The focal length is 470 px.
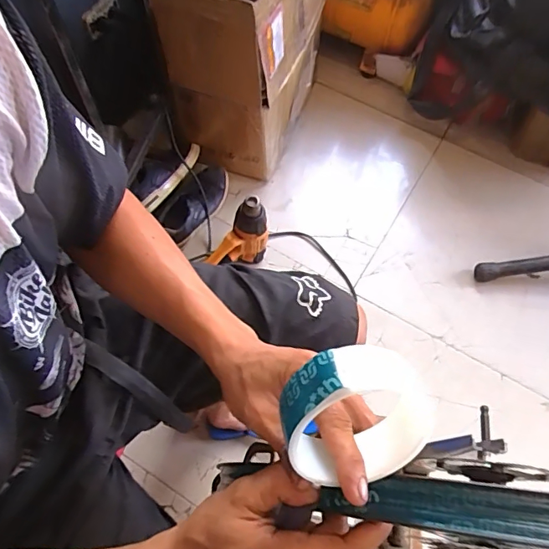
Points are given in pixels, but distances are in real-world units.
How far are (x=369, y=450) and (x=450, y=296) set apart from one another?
3.136 ft

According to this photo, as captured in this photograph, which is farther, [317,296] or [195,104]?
[195,104]

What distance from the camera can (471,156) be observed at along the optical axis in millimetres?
1391

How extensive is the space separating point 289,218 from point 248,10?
1.726ft

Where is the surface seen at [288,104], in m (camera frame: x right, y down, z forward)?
(0.035, -0.437, 1.216)

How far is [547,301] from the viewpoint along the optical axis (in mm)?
1187

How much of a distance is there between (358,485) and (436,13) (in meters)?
1.26

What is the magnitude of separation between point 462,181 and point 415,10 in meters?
0.47

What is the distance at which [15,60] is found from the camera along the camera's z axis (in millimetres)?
254

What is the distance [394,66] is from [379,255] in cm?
58.8

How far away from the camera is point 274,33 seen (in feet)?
3.22

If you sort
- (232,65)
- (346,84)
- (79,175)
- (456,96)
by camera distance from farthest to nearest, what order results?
(346,84)
(456,96)
(232,65)
(79,175)

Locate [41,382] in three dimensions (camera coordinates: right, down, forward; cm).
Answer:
(-17.7, 8.2, 35.9)

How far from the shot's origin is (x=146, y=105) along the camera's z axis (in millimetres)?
1391

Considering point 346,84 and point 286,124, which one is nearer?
point 286,124

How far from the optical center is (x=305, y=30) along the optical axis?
1.15 meters

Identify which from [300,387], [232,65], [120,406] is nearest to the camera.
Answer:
[300,387]

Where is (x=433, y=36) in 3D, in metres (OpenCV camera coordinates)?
(0.409, -0.615, 1.224)

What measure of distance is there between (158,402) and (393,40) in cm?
118.3

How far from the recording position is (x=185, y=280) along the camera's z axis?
42.2 centimetres

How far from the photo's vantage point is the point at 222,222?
1.25m

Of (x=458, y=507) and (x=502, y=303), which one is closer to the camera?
(x=458, y=507)

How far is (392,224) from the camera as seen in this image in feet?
4.19
